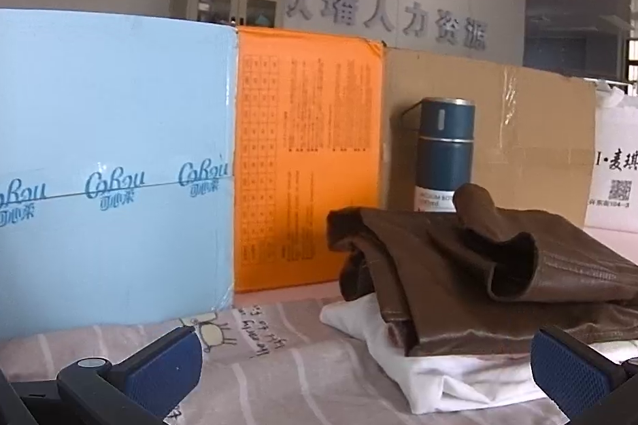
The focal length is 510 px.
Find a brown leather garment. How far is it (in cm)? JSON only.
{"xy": [473, 279], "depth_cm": 37.5}
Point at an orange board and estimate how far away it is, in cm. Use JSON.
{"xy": [306, 91], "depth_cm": 53.9}
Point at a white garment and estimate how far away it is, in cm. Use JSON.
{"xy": [446, 383], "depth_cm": 31.7}
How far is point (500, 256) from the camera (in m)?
0.36
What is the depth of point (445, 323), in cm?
32.8
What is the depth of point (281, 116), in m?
0.53
